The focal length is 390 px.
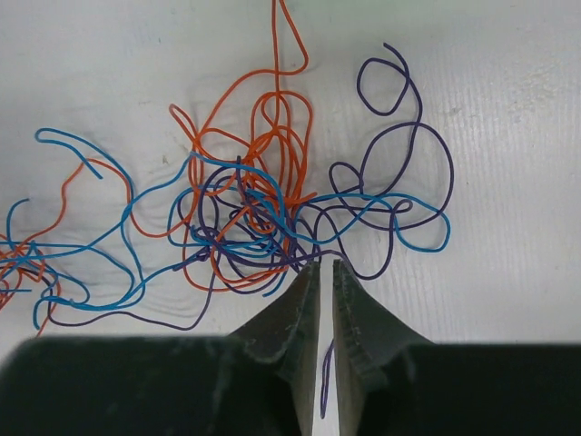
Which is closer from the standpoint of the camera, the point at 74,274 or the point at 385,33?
the point at 385,33

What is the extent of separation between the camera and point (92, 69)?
25.6cm

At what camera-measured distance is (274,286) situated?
261 mm

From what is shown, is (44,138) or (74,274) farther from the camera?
(74,274)

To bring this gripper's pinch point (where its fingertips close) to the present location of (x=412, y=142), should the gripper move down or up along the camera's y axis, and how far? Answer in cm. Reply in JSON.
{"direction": "up", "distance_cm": 6.2}

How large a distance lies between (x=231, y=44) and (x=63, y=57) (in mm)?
112

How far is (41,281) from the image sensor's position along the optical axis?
0.310m

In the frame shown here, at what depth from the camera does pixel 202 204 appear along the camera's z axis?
0.849 feet

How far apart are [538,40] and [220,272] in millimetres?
228

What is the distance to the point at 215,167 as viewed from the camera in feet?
0.820

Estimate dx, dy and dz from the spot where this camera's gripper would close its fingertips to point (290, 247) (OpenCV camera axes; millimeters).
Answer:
(-13, -1, 98)

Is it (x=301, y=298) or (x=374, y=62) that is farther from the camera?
(x=374, y=62)

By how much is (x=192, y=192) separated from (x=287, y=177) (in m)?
0.064

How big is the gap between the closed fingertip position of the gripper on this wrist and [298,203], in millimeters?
94

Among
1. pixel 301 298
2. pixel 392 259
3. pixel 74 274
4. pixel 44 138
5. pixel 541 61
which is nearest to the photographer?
pixel 301 298

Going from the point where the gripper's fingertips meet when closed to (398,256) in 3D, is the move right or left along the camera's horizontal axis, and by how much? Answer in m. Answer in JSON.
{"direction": "right", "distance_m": 0.052}

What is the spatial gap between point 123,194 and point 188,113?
0.241 ft

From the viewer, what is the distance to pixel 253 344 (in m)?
0.074

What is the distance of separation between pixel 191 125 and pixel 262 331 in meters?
0.192

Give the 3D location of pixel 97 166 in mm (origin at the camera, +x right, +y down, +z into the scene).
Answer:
(-127, -34, 272)

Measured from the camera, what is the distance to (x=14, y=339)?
33.2 cm

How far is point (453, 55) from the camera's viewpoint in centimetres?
19.9

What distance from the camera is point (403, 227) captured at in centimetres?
22.7

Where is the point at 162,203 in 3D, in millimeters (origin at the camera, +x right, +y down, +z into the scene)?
(-83, -9, 267)

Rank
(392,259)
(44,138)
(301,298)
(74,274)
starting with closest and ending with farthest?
(301,298) < (392,259) < (44,138) < (74,274)

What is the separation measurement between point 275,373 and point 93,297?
29.4cm

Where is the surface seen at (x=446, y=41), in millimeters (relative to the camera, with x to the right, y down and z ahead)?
(82, -93, 198)
